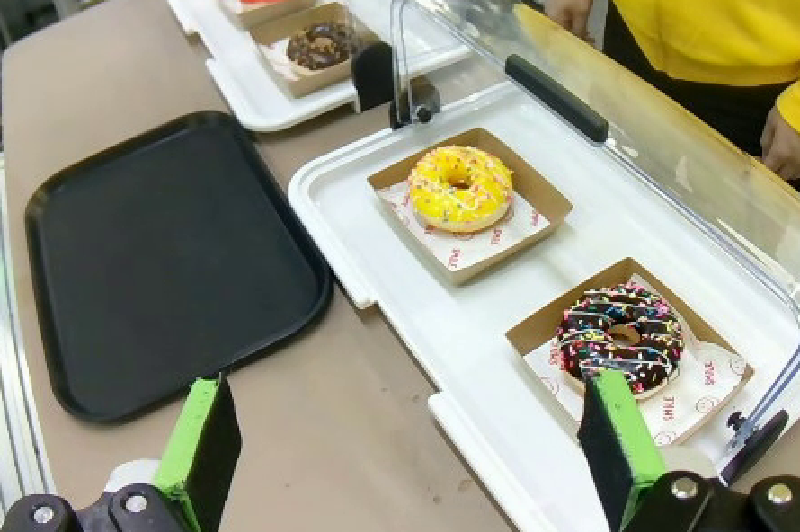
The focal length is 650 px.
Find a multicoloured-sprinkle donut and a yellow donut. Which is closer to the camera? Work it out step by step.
Multicoloured-sprinkle donut: pixel (622, 328), depth ≈ 45.0 cm
Yellow donut: pixel (459, 184), depth ≈ 58.4 cm
Depths: 45.0 < 58.4
Closer: multicoloured-sprinkle donut
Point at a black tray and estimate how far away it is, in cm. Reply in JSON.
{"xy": [175, 265], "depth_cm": 56.5}
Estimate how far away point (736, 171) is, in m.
0.38
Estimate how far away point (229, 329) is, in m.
0.51
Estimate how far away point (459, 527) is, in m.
0.39
